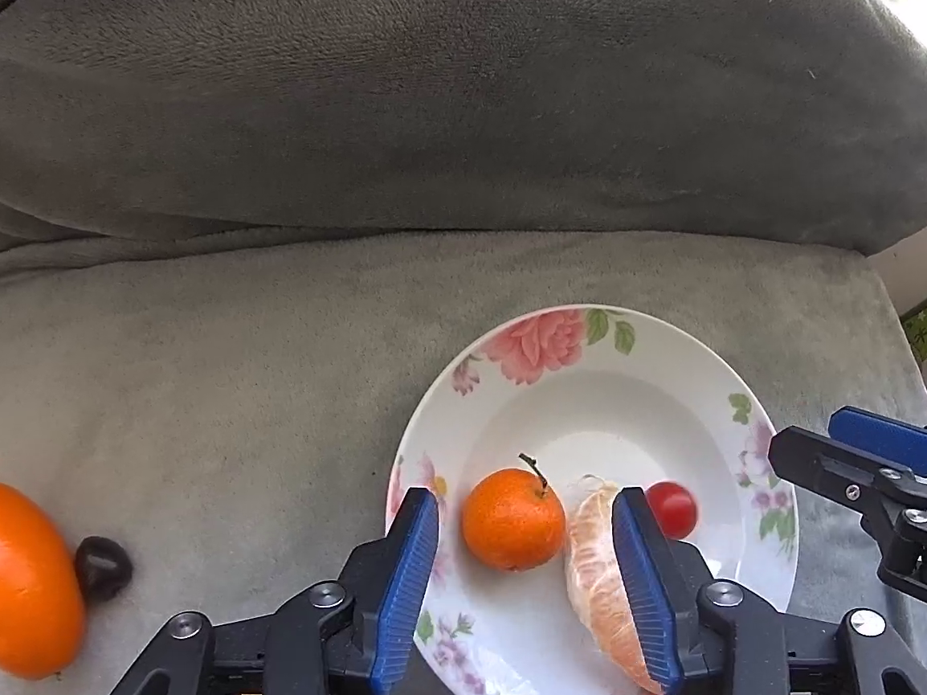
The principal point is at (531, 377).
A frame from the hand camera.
1. Estimate the camera-relative 3D coordinates of the peeled citrus segment. Units: cm. Axes: x right, y down, z forward.
[2.5, 6.8, 16.6]
2. Determine the 3D coordinates of the small mandarin in the camera frame, defined as x right, y down, z forward, and express them in cm.
[-0.4, 4.9, 16.0]
